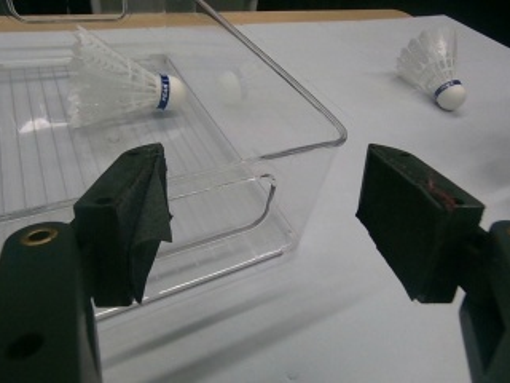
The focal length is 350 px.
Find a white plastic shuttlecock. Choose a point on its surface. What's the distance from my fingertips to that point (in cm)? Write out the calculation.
Where the fingertips would meet: pixel (262, 176), depth ~ 10.8 cm
White plastic shuttlecock: pixel (426, 59), depth ~ 35.1 cm
Ahead = object depth - fingertip depth = 35.1 - 10.8 = 24.3 cm
Right of the fingertips ~ 17.8 cm
Down from the fingertips ~ -13.0 cm
Total distance = sqrt(ahead**2 + right**2 + down**2) = sqrt(24.3**2 + 17.8**2 + (-13.0)**2) = 32.8 cm
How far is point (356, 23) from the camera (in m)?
0.509
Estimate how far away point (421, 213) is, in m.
0.082
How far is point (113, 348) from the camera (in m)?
0.145
